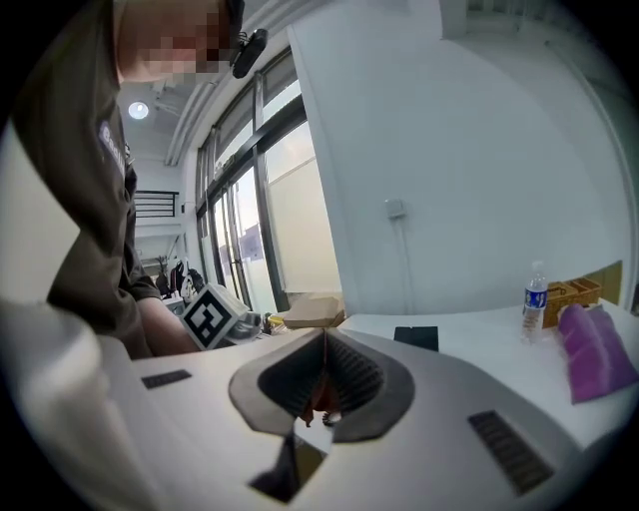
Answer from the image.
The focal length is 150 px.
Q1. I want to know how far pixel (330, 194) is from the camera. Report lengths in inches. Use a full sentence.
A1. Relative to the camera, pixel (330, 194) sits at a depth of 31.8 inches.

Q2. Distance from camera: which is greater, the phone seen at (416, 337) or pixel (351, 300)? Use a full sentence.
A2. Between the phone seen at (416, 337) and pixel (351, 300), the greater distance from the camera belongs to pixel (351, 300).

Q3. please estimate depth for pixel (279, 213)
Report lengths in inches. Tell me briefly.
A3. Looking through the camera, pixel (279, 213) is about 58.2 inches away.

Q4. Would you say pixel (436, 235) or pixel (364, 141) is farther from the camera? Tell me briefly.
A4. For pixel (436, 235) versus pixel (364, 141), the deeper object is pixel (364, 141).

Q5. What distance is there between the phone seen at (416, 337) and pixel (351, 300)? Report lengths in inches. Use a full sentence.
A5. The distance separating the phone seen at (416, 337) and pixel (351, 300) is roughly 19.5 inches.

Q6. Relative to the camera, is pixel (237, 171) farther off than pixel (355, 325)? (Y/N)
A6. Y.

